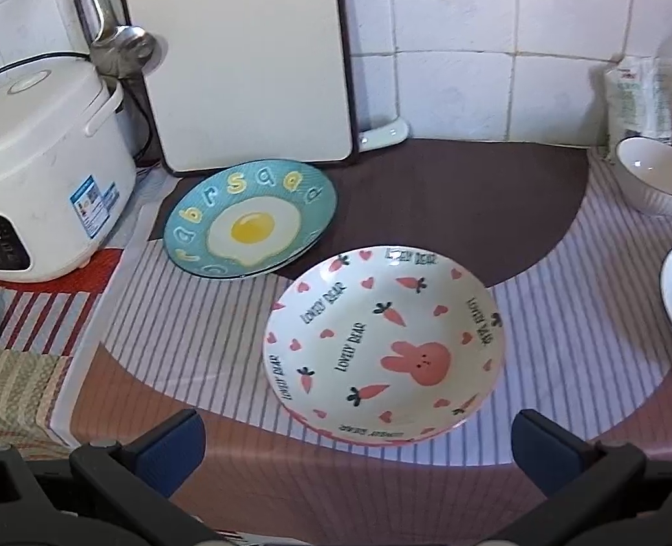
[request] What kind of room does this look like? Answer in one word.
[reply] Kitchen
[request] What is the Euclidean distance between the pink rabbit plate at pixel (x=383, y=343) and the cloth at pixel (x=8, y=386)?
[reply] Roughly 0.414 m.
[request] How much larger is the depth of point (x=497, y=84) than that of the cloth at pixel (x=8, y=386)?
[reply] Roughly 0.131 m.
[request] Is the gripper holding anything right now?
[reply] No, it's empty
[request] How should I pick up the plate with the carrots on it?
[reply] Gently, by its rim
